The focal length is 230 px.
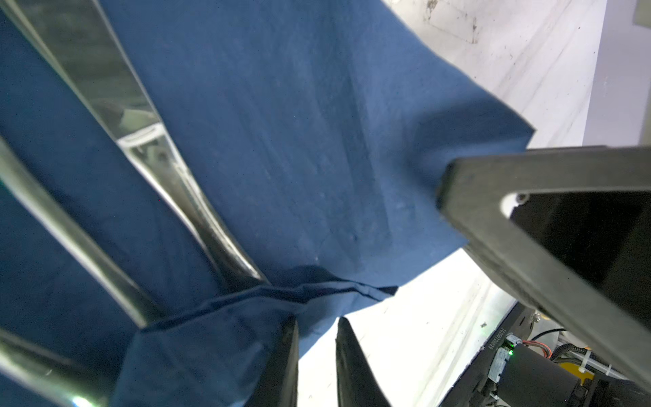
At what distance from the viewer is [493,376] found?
9.77 inches

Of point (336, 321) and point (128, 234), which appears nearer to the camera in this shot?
point (128, 234)

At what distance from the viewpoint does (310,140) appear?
0.271ft

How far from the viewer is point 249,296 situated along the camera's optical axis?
87 mm

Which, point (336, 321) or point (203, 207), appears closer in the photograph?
point (203, 207)

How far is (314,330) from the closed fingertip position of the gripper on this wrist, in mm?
14

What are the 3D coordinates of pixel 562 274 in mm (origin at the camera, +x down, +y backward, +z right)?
(21, -69, 73)

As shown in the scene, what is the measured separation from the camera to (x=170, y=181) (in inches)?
2.64

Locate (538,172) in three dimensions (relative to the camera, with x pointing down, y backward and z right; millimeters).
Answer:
(-8, -69, 66)

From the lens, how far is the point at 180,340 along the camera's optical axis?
7.5 centimetres

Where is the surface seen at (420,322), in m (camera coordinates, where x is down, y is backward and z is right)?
(0.084, -0.170, 0.075)

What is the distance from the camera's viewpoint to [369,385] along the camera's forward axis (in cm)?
6.2

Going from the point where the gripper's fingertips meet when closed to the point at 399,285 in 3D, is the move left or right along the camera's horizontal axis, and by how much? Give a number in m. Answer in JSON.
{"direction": "right", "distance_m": 0.052}

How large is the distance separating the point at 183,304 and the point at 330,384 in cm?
9.6

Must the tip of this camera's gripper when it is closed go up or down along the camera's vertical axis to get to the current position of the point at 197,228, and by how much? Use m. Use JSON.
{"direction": "up", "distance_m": 0.043}

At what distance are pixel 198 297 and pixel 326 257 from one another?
2.03 inches

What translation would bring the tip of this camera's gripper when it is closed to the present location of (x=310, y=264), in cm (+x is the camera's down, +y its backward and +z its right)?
(-2.5, -0.6, -0.3)

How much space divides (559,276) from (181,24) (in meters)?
0.127

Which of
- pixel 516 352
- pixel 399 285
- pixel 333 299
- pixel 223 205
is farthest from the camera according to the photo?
pixel 516 352

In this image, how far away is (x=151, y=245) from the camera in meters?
0.068

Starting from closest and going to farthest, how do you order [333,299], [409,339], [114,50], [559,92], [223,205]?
1. [114,50]
2. [223,205]
3. [333,299]
4. [409,339]
5. [559,92]

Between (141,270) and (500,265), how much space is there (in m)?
0.111

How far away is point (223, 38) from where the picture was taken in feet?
0.213

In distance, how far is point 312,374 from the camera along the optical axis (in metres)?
0.118

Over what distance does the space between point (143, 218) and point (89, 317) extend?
0.092 feet

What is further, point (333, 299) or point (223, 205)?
point (333, 299)
